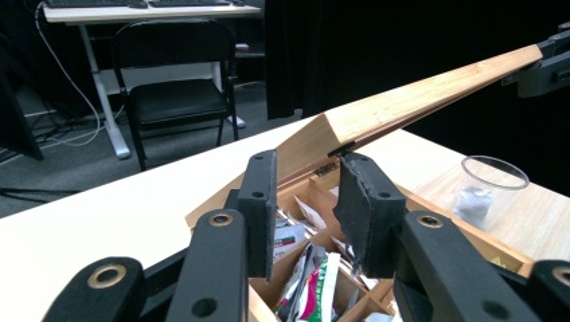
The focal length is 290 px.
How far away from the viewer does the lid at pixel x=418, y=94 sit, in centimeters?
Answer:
12.2 centimeters
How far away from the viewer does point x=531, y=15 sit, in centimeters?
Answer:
78.7 centimeters
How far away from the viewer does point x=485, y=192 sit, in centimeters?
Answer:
33.8 centimeters
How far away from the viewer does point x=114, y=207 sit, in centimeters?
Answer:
40.4 centimeters
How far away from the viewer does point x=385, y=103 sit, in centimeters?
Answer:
10.1 centimeters
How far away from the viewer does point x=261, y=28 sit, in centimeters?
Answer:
236.2 centimeters
